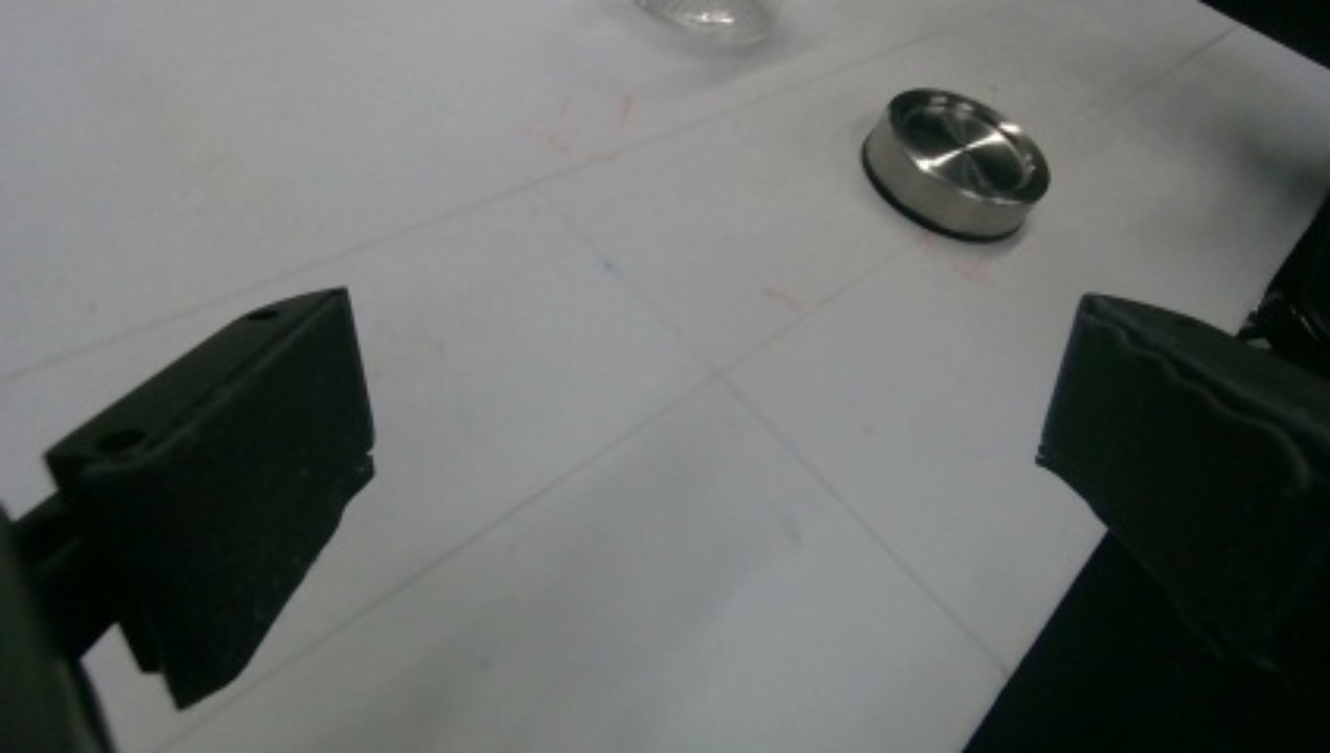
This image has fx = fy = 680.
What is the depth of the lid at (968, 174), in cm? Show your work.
Real size ≈ 6.7 cm
Endpoints: (883, 117), (1026, 213)
Apparent size = √((1026 − 883)² + (213 − 117)²) = 172 px
Distance = focal length × real size / apparent size = 680 × 6.7 / 172 = 26.5 cm
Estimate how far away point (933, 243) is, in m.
0.264
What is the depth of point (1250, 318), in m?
0.286
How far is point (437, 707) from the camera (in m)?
0.137
